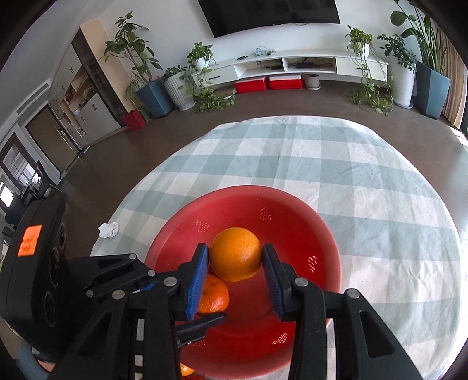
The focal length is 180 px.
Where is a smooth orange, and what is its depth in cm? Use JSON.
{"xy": [234, 250], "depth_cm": 11.4}
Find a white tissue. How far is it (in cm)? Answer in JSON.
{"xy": [106, 230], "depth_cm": 29.6}
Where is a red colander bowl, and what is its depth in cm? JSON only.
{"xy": [252, 345], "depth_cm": 12.9}
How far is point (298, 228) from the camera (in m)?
0.173
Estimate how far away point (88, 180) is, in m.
2.027
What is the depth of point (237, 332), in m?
0.154
